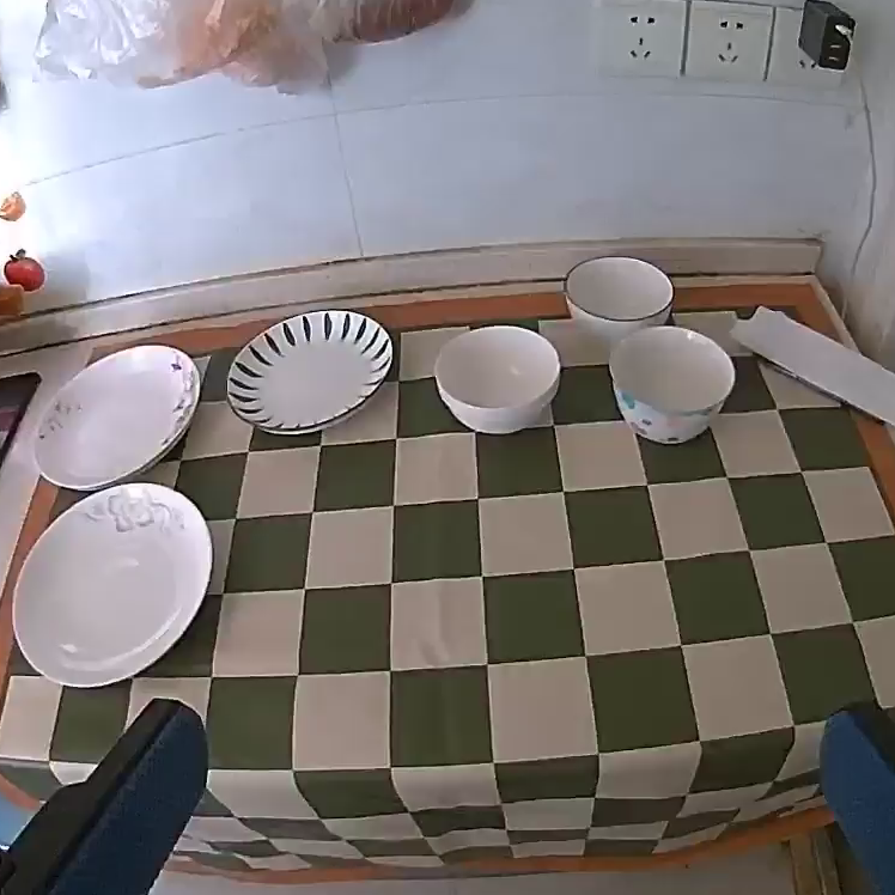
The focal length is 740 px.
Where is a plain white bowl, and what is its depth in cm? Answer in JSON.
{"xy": [497, 378], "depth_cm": 72.2}
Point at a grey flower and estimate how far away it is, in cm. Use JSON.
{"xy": [111, 584], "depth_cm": 60.9}
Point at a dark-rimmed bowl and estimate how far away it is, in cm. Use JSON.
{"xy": [619, 300], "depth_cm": 77.4}
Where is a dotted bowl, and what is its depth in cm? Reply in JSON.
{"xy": [673, 382], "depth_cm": 69.8}
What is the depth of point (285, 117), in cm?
66.6
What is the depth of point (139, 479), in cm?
68.7
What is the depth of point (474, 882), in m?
1.130
